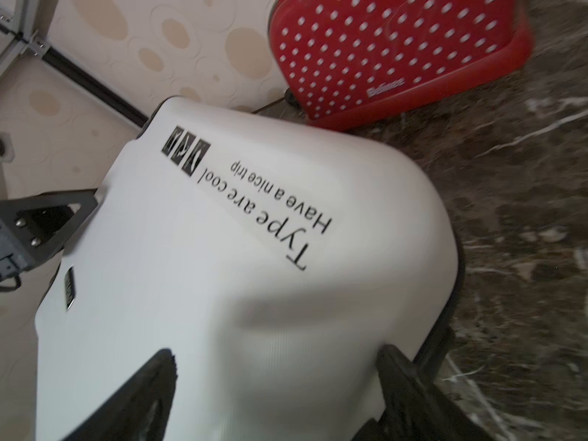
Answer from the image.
**Question:** distance camera the surface at column 69, row 302
A rough figure will do.
**Answer:** ~23 centimetres

**Question:** Tell me if the surface at column 102, row 415 is beyond 10 centimetres from the camera.
**Answer:** No

**Question:** Guess how far the surface at column 77, row 292 is from the lens. A rough figure will do.
**Answer:** ~23 centimetres

**Question:** Compute the depth of the surface at column 266, row 168 in camera coordinates. A rough figure will do.
**Answer:** ~15 centimetres

**Question:** Between the surface at column 61, row 208 and the surface at column 37, row 181, which is nearer the lens?
**Answer:** The surface at column 61, row 208

